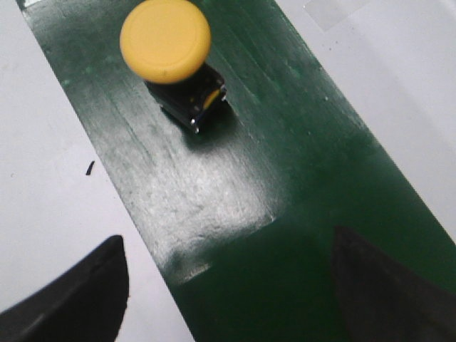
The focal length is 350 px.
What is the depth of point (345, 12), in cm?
30.6
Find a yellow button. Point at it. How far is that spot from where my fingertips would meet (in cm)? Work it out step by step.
Where the fingertips would meet: pixel (234, 259), depth ≈ 11.7 cm
Yellow button: pixel (165, 35), depth ≈ 14.6 cm
Ahead = object depth - fingertip depth = 14.6 - 11.7 = 2.9 cm
Right of the fingertips ≈ -2.8 cm
Down from the fingertips ≈ -8.5 cm
Distance = sqrt(ahead^2 + right^2 + down^2) = sqrt(2.9^2 + (-2.8)^2 + (-8.5)^2) = 9.4 cm
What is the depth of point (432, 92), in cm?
28.7
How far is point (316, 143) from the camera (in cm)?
21.0
